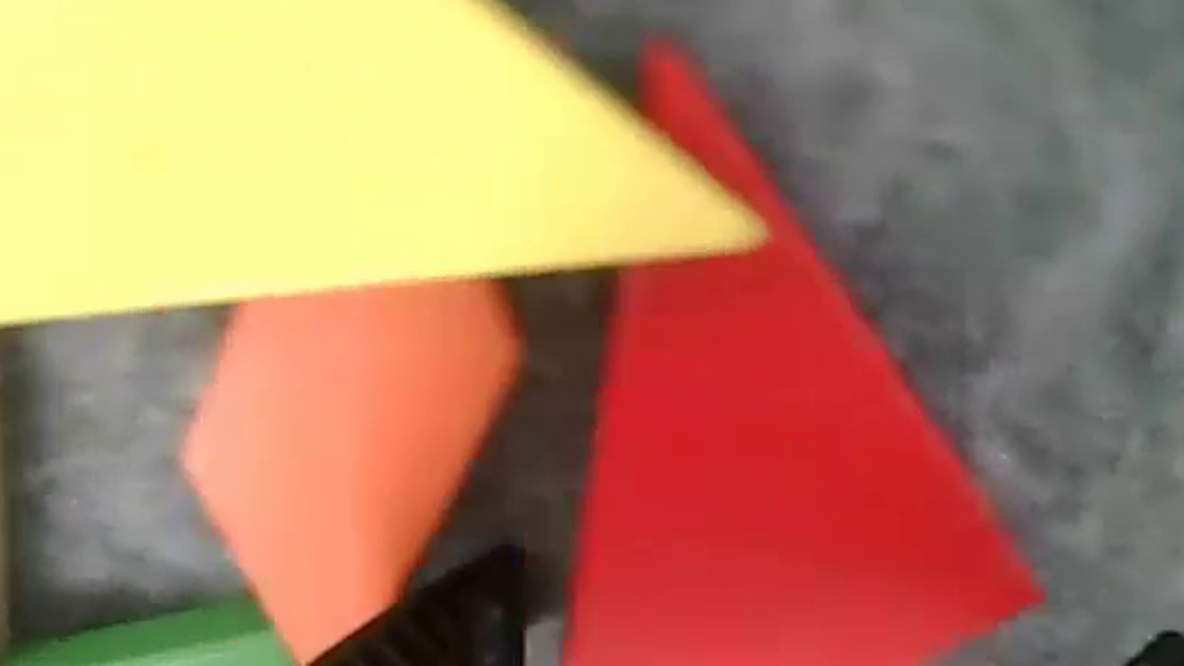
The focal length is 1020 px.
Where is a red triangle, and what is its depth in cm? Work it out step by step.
Location: (791, 547)
Edges: (598, 434), (972, 487)
Size in pixels = √((972 − 598)² + (487 − 434)²) = 378 px
Actual size ≈ 3.7 cm
Depth = focal length × actual size / size in pixels = 1020 × 3.7 / 378 = 10.0 cm
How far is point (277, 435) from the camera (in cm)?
9.9
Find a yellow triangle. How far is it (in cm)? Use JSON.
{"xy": [154, 95], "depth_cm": 7.5}
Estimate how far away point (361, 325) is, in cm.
9.3
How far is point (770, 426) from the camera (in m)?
0.098
